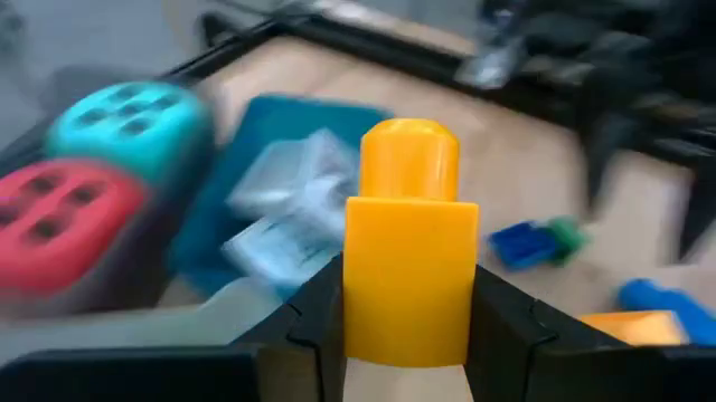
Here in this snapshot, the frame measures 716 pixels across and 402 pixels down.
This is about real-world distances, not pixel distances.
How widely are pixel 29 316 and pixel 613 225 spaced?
0.452m

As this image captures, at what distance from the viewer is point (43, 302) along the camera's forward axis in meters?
0.181

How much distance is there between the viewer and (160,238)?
0.239 m

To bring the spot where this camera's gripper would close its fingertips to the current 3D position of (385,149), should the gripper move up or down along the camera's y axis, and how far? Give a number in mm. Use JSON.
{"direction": "up", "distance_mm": 33}

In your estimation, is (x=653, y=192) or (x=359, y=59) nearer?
(x=653, y=192)

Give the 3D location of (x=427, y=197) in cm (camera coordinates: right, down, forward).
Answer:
(1.6, -0.2, 8.8)

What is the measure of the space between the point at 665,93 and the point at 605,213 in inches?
7.72

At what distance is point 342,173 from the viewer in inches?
10.91

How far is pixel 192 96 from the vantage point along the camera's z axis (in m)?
0.285

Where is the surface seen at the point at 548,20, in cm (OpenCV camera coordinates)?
(10.3, -10.1, 19.7)

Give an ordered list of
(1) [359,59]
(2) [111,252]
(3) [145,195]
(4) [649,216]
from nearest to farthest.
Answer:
(2) [111,252] → (3) [145,195] → (4) [649,216] → (1) [359,59]

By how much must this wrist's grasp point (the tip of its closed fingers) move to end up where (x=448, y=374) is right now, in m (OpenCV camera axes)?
(0.048, 0.094, 0.129)

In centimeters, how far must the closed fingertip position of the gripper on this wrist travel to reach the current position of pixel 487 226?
24.4

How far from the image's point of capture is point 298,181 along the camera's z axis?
25.5cm

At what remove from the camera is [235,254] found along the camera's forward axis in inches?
10.55

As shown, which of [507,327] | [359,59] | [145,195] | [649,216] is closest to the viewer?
[507,327]

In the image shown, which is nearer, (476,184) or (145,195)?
(145,195)

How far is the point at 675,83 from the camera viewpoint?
0.623 ft

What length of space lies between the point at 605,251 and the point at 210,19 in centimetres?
54.0

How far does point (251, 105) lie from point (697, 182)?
1.004 feet

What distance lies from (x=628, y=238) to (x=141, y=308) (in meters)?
0.411

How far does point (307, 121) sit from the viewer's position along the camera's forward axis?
333 mm

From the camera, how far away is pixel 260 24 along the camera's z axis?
526mm

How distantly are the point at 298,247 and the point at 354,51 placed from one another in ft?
1.161

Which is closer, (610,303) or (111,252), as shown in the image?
(111,252)

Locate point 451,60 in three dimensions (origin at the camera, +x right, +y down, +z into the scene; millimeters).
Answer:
(128, -203, 510)

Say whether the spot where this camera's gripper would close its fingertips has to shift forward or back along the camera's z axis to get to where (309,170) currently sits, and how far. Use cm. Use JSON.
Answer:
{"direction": "forward", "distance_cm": 14.7}
